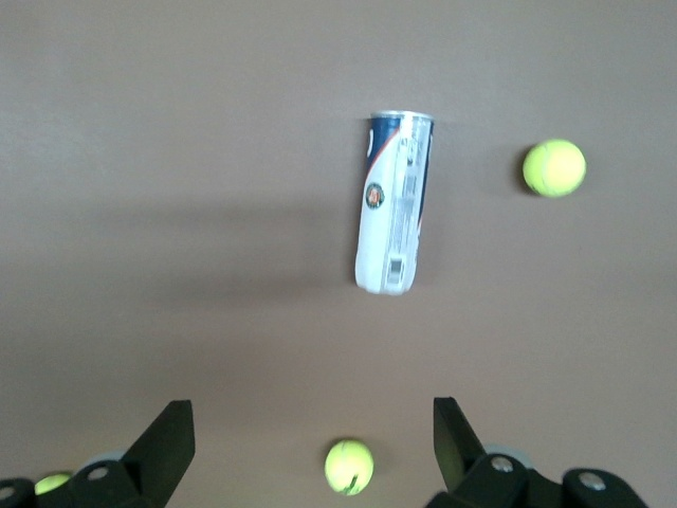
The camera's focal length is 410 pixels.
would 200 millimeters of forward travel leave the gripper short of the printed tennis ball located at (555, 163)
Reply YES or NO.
YES
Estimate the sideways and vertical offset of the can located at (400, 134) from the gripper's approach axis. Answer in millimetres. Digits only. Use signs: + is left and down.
[-78, -157]
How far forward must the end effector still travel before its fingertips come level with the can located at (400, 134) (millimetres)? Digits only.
301
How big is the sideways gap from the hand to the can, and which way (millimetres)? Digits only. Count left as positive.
-78
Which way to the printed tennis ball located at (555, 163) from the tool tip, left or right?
right
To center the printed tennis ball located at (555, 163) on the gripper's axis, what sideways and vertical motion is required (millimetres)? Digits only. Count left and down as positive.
[-259, -129]
